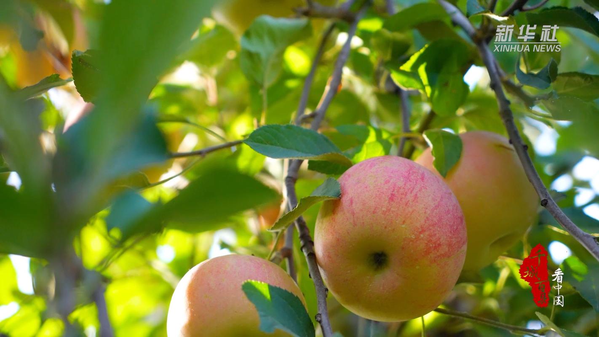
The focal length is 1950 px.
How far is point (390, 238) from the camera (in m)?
0.97
